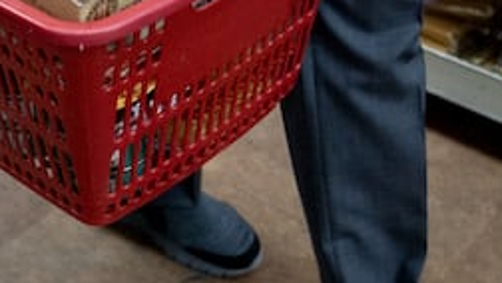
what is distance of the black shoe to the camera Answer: 6.3 feet
